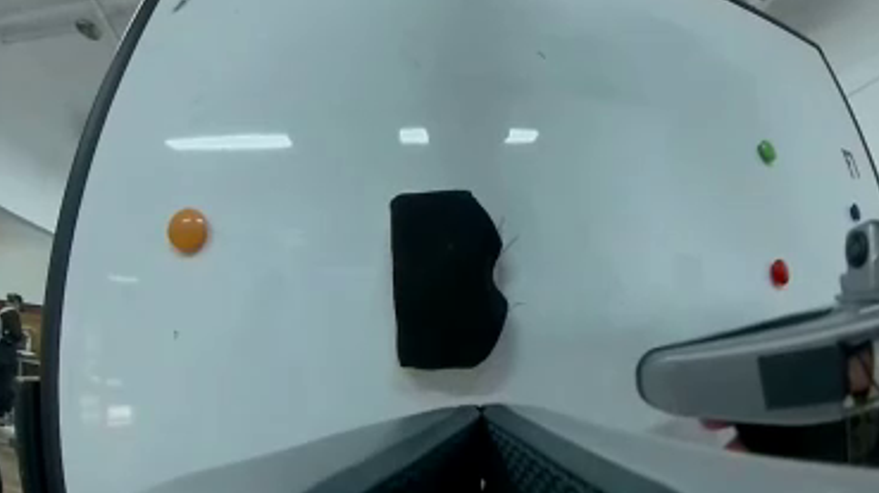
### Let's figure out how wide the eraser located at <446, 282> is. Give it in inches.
2.7 inches wide.

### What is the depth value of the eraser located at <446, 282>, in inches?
Depth: 9.3 inches.

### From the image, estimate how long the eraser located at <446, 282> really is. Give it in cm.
12.2 centimetres end to end.

